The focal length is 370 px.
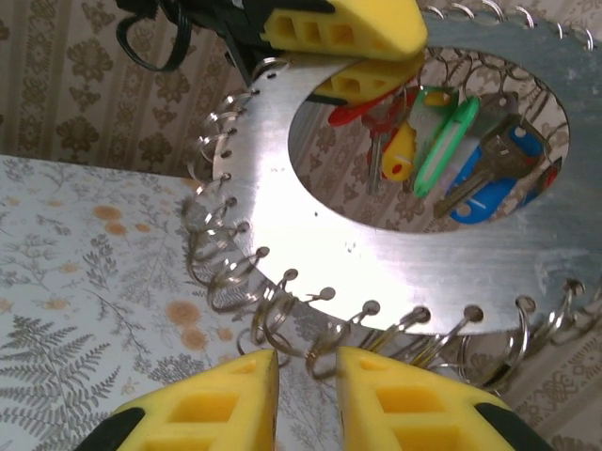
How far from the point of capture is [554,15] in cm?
52.3

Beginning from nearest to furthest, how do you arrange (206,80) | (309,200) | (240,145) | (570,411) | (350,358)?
(350,358) < (309,200) < (240,145) < (570,411) < (206,80)

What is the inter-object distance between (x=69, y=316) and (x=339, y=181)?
59.6 cm

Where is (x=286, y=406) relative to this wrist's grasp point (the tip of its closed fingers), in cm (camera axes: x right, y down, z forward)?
(-2.0, 16.1, 30.2)

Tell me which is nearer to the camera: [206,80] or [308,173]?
[206,80]

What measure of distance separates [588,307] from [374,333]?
47 mm

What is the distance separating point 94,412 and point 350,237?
0.325m

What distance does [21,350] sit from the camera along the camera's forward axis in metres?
0.326

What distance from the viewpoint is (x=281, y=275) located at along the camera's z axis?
0.096 metres

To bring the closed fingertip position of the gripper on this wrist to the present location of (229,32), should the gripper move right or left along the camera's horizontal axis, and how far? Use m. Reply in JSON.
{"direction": "left", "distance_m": 0.034}

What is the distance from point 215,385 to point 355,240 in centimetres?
4.9

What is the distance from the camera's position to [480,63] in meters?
0.141

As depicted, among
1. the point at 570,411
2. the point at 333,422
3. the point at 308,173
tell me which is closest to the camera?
the point at 333,422

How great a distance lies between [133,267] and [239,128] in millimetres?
403

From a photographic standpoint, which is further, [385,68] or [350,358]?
[385,68]

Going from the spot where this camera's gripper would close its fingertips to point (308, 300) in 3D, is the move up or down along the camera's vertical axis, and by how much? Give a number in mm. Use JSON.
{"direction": "up", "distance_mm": 17}

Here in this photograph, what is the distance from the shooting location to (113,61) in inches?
24.89

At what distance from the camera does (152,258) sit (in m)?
0.504

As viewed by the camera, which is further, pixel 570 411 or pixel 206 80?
pixel 206 80

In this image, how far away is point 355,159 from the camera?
80.7 centimetres

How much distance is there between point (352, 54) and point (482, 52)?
1.88 inches

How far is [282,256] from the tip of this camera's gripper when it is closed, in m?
0.029

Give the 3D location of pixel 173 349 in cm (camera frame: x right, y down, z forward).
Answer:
(-14.1, 13.4, 39.6)

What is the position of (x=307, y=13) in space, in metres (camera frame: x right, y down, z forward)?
(0.001, -0.079, 0.137)

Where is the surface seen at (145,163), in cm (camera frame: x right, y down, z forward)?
(-33.4, -12.9, 77.0)

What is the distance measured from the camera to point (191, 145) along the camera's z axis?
0.803 meters

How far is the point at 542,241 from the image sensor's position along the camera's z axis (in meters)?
0.088
